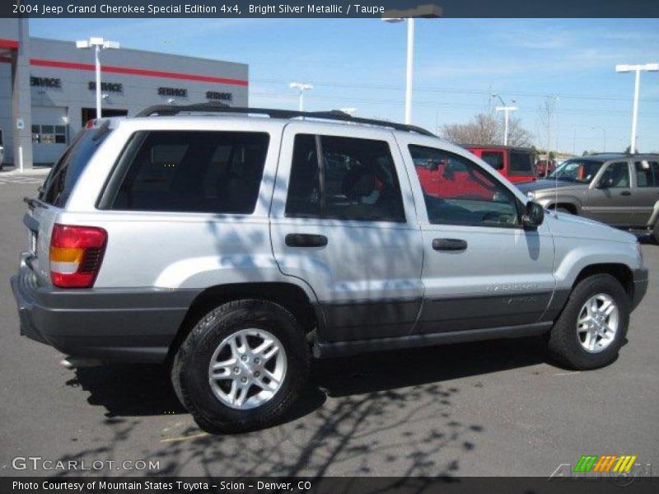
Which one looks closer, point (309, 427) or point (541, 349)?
point (309, 427)

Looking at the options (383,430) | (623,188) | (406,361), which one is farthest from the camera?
(623,188)

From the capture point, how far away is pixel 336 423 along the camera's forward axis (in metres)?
4.58

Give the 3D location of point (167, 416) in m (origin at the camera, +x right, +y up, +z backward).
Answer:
(-1.09, -1.14, -4.65)

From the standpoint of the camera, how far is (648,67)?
2623 centimetres

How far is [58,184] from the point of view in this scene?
4.54m

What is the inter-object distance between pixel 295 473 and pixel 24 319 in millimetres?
1906

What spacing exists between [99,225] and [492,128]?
41.5 m

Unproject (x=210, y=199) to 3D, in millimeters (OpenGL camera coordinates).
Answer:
(-746, 297, -4336)

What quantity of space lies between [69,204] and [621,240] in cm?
443

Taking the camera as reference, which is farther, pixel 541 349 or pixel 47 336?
pixel 541 349

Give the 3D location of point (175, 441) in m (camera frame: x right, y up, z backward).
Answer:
(-0.95, -1.19, -4.24)

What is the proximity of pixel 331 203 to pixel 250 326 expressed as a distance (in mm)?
986

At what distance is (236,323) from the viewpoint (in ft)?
13.9

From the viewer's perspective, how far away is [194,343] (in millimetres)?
4176

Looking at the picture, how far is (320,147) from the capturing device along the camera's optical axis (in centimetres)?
467

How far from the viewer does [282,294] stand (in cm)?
452

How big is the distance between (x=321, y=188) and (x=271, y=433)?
1622mm

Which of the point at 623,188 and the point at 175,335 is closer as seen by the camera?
the point at 175,335

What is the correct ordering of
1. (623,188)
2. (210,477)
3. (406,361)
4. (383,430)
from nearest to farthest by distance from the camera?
(210,477) < (383,430) < (406,361) < (623,188)

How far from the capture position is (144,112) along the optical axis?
4.63 meters

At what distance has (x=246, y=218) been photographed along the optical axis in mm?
4301

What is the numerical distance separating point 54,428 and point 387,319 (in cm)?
226
